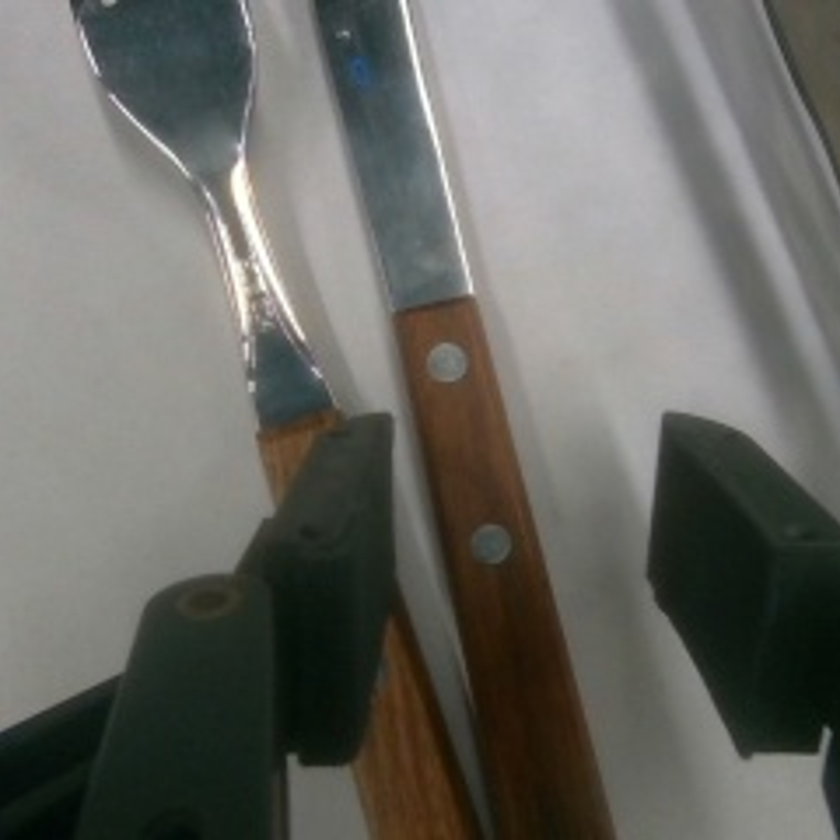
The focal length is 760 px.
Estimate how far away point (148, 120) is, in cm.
11.0
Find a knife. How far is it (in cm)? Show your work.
Position in the image: (547, 803)
Edges: (417, 428), (503, 409)
Size in pixels = √((503 − 417)² + (428 − 409)²) = 88 px
Real size ≈ 1.3 cm
Distance = focal length × real size / size in pixels = 760 × 1.3 / 88 = 11.2 cm
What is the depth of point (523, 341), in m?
0.123
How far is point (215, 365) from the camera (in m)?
0.122
